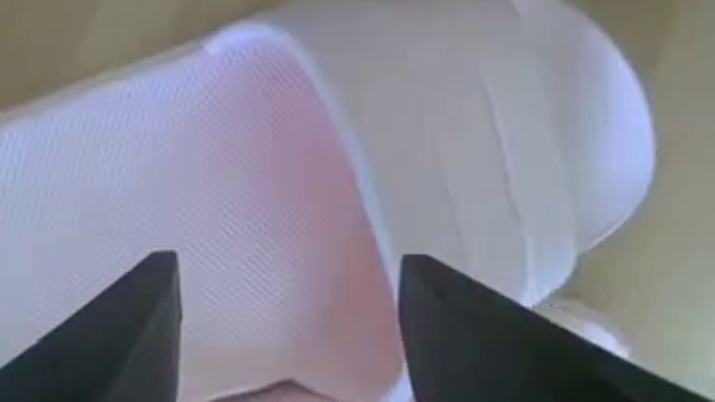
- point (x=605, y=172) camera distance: 22.2 cm
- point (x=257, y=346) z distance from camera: 16.5 cm
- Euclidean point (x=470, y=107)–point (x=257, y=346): 7.2 cm
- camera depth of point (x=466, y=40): 15.8 cm
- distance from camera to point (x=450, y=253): 15.1 cm
